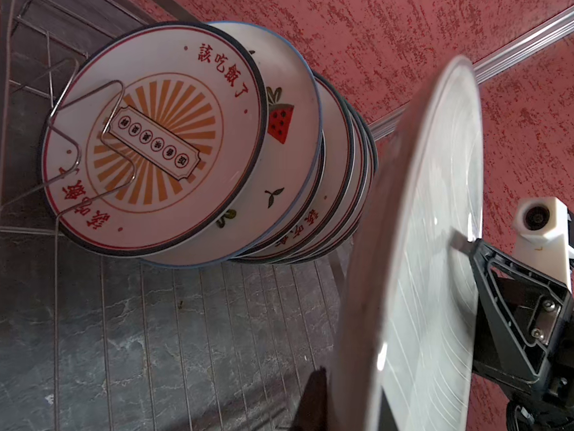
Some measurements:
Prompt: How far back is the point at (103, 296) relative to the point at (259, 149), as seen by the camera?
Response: about 6.0 cm

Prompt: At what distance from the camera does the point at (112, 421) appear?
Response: about 27.4 cm

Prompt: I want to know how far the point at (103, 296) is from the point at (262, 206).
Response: about 14.6 cm

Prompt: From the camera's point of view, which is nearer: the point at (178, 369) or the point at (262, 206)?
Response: the point at (262, 206)

